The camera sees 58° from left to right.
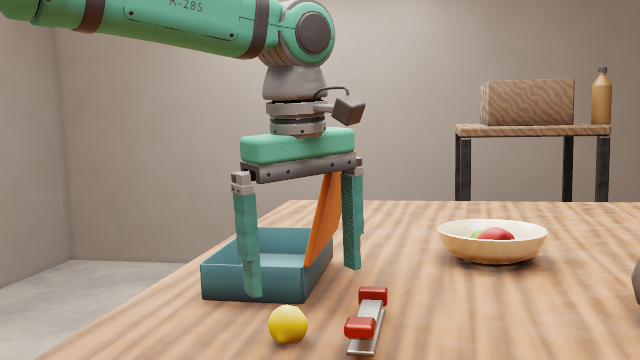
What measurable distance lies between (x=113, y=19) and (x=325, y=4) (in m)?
3.283

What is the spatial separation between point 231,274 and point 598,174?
1836 millimetres

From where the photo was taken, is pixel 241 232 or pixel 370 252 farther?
pixel 370 252

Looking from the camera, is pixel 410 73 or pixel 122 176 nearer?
pixel 410 73

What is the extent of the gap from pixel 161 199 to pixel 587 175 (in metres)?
2.747

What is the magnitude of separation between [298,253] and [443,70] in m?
2.815

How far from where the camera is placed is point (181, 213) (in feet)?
13.088

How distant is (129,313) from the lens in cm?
72.1

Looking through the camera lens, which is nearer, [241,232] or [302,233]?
[241,232]

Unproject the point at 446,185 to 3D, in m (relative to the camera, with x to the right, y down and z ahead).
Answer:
(0.789, 0.034, 3.620)

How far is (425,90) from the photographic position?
357.6 centimetres

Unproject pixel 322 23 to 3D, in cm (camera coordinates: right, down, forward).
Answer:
(0.3, -16.5, 61.1)

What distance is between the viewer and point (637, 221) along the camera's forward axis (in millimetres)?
1218

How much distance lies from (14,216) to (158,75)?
1274 millimetres

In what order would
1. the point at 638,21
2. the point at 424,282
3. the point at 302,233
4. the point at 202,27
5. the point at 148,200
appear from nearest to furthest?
the point at 202,27, the point at 424,282, the point at 302,233, the point at 638,21, the point at 148,200

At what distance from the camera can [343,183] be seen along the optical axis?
28.07 inches

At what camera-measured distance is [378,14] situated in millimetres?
3577

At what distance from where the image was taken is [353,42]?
3626 mm

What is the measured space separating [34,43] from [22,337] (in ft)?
6.627

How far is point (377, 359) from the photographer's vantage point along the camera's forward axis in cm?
57.2

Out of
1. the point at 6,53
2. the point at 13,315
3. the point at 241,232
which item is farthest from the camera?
the point at 6,53

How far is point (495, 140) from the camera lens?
11.585 ft

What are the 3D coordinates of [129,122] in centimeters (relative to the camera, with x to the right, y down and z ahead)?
(-130.8, -39.5, 398.4)
